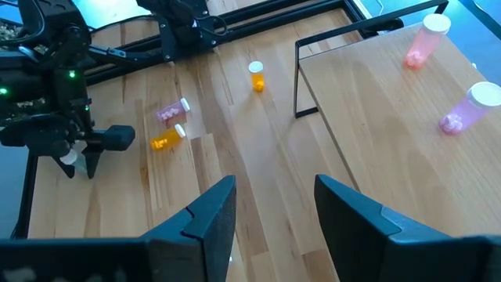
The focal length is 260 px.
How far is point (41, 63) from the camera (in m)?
0.325
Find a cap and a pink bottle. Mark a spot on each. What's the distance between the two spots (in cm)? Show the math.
Cap: at (484, 92), depth ≈ 22.7 cm
Pink bottle: at (435, 27), depth ≈ 26.8 cm
Offset in the image plane ≈ 7.9 cm
Depth offset = 26.8 - 22.7 = 4.1 cm
Straight-line distance = √(offset in the image plane² + depth offset²) = √(7.9² + 4.1²) = 8.9 cm
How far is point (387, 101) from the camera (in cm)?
30.4
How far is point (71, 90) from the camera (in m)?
0.366
